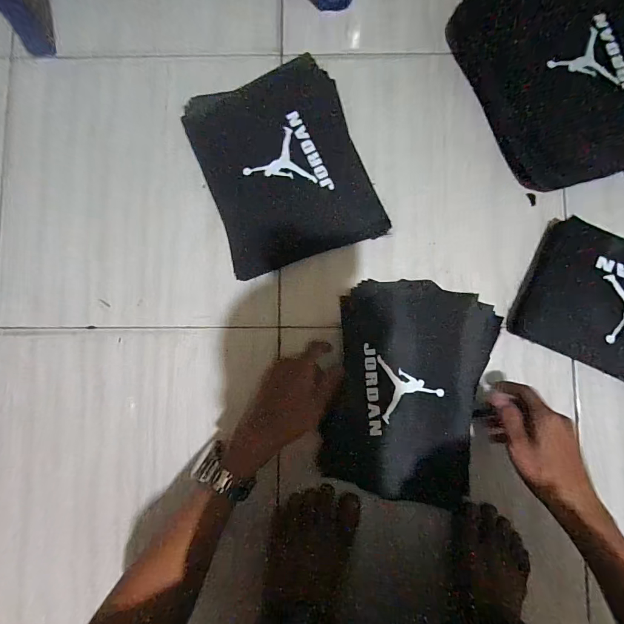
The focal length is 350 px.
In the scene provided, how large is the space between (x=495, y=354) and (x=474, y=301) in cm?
7.6

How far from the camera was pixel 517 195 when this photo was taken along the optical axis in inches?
19.41

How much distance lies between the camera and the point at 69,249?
19.99 inches

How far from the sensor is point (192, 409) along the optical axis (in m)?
0.477

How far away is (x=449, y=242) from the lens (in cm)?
49.3

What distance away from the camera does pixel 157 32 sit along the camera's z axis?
20.11 inches

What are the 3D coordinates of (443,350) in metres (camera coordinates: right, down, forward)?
(0.174, 0.051, 0.468)

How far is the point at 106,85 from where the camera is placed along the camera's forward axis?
0.500 metres

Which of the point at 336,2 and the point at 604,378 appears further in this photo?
the point at 336,2

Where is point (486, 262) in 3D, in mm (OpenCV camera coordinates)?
(238, -68, 483)

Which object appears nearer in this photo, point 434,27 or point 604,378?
point 604,378

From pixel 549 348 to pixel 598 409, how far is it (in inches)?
3.99

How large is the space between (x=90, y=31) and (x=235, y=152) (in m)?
0.299

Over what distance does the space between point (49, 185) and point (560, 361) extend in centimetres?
74.9

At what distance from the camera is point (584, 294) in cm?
46.2

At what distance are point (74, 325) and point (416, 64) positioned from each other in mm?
601

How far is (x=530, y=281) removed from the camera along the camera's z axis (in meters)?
0.485

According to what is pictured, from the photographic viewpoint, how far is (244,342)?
483 mm

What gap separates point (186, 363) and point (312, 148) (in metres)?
0.334

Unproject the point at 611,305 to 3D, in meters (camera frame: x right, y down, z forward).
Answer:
(0.380, -0.008, 0.449)
